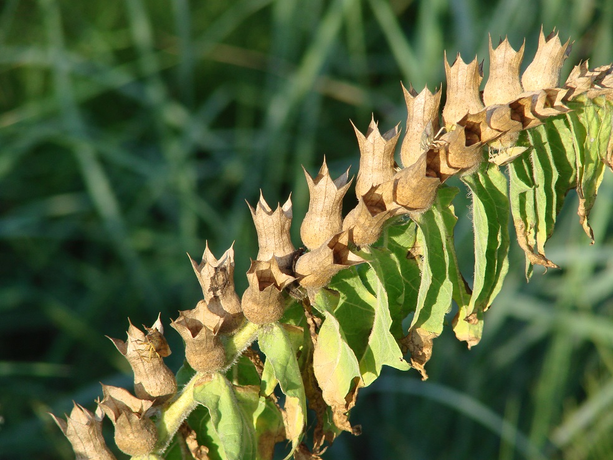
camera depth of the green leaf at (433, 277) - 261 mm
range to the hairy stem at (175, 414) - 256 mm
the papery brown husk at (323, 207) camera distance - 244 mm
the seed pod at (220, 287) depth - 249 mm
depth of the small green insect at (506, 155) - 252 mm
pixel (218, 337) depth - 250 mm
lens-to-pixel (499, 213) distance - 265 mm
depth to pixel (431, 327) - 260 mm
